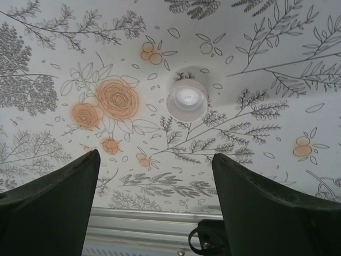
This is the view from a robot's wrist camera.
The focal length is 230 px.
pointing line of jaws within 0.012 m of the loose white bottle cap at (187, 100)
no
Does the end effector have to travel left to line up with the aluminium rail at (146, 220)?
yes
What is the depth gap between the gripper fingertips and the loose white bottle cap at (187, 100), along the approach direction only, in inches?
Roughly 1.8 in.
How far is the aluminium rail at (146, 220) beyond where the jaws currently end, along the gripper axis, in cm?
Close to 1.3 cm.
